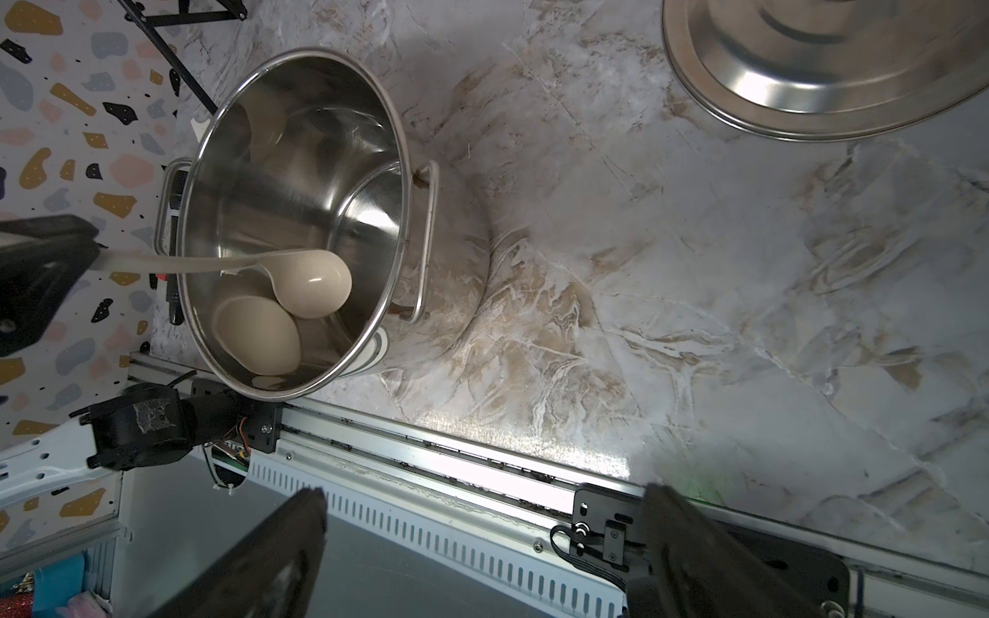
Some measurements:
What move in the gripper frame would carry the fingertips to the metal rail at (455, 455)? 1.5 in left, 8.8 in down, 8.5 in forward
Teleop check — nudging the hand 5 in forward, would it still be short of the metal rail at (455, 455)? yes
